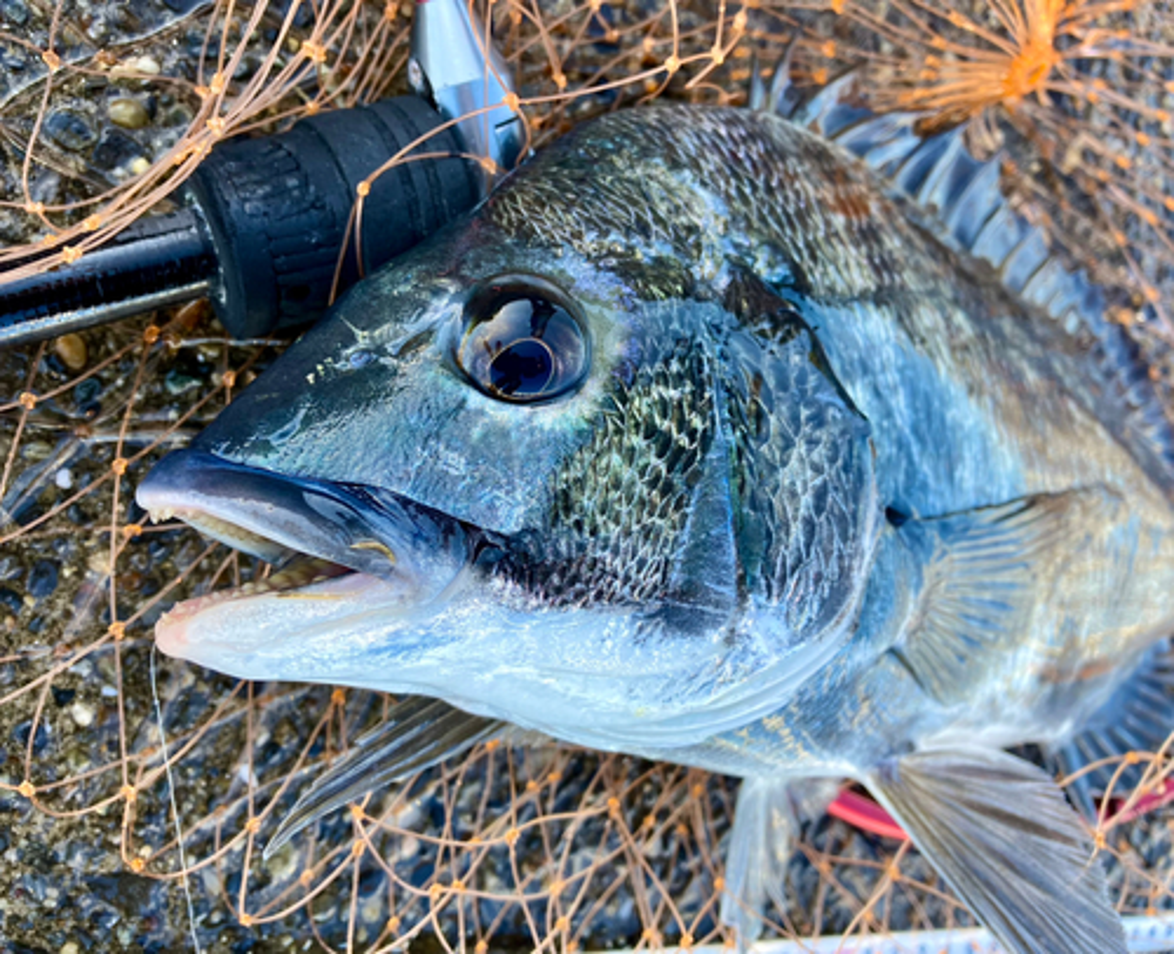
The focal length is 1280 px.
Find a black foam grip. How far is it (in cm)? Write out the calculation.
Location: (315, 203)
Edges: (221, 264), (456, 135)
Size in pixels = sqrt((456 - 221)**2 + (264 - 135)**2) = 268 px
Real size ~ 4.2 cm
Distance from the camera = focal length * real size / size in pixels = 1280 * 4.2 / 268 = 20.1 cm
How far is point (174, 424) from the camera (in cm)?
22.7
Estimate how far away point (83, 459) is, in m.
0.226
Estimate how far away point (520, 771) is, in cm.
26.1
